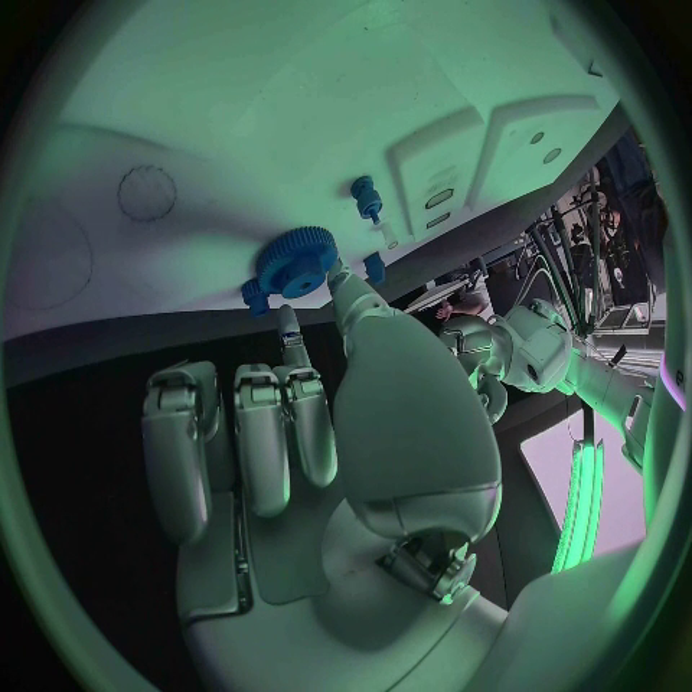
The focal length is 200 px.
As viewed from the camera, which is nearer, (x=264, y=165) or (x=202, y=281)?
(x=264, y=165)

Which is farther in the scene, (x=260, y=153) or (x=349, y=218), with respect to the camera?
(x=349, y=218)

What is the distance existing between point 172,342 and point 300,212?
0.187 meters

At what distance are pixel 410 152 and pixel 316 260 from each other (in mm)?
78

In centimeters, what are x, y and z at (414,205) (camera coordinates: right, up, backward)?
(5.3, 8.1, -12.0)

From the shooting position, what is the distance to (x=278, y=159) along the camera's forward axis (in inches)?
2.45

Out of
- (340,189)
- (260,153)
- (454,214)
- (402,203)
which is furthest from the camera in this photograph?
(454,214)

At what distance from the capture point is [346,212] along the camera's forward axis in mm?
116

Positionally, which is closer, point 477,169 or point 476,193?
point 477,169

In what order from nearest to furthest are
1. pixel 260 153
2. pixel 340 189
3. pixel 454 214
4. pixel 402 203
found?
1. pixel 260 153
2. pixel 340 189
3. pixel 402 203
4. pixel 454 214

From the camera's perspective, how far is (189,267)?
88 mm

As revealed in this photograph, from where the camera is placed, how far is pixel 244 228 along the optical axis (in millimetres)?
88

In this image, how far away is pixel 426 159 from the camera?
3.12 inches

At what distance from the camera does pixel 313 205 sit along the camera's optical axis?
0.320 feet

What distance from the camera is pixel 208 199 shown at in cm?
6.1

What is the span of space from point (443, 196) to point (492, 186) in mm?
61

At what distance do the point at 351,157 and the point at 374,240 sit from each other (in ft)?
0.318

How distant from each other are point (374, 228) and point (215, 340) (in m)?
0.227

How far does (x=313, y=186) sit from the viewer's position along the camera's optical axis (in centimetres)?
8.5

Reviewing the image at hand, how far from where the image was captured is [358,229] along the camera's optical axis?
0.143 meters

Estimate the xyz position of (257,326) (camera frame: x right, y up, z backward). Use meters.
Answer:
(-0.126, 0.024, -0.278)

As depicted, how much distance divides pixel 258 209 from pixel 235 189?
0.059ft

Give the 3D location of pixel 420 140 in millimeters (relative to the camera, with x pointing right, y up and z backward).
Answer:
(39, 81, -71)
